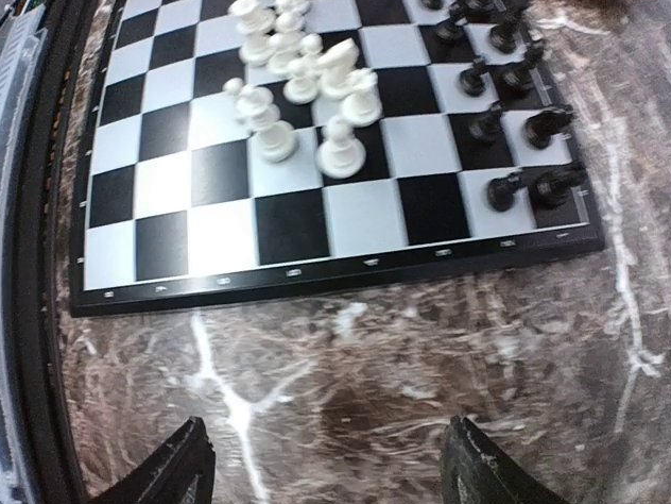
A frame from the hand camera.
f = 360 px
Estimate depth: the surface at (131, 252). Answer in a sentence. The surface at (131, 252) appears at a camera distance of 15.9 centimeters.
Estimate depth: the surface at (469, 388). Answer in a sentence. The surface at (469, 388) appears at a camera distance of 15.6 centimeters.
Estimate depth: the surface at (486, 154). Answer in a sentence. The surface at (486, 154) appears at a camera distance of 16.0 centimeters.
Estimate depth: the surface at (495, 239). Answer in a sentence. The surface at (495, 239) appears at a camera distance of 15.2 centimeters.
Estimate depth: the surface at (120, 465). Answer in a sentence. The surface at (120, 465) appears at a camera distance of 15.3 centimeters.
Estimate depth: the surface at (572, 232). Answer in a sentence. The surface at (572, 232) appears at a camera distance of 15.1 centimeters.
